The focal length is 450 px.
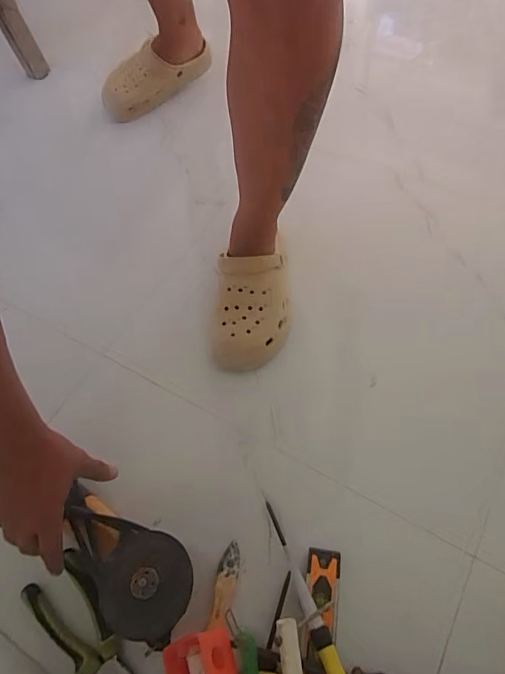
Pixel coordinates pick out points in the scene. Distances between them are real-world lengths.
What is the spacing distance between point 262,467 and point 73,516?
0.796ft

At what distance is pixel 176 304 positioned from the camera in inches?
33.36

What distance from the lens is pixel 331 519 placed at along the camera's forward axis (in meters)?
0.588

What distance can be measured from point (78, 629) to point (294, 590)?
0.836 ft

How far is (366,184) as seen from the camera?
0.943 m

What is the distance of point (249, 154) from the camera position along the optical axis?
0.550 m

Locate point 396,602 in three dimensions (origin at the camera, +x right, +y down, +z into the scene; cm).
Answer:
(17.4, 31.9, 53.6)

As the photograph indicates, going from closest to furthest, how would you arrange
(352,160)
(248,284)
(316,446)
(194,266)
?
(248,284), (316,446), (194,266), (352,160)

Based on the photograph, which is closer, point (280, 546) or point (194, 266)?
point (280, 546)

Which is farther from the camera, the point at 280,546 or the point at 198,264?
the point at 198,264

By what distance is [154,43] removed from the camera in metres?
0.955

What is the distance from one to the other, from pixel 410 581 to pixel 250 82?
0.608 metres

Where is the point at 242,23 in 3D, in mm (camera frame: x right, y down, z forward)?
(-10, -299, 426)

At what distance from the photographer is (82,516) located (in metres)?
0.522

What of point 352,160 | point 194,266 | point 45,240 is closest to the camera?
point 194,266

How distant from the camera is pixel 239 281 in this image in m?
0.694

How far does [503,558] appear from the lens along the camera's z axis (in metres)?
0.539

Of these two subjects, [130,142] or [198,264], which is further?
[130,142]

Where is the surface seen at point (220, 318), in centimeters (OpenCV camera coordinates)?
(-4.9, -2.8, 67.9)

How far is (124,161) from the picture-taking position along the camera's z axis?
1.388m

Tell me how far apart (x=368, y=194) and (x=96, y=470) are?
2.465 feet

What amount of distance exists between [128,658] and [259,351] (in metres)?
0.408

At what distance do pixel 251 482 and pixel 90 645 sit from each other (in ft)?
0.848
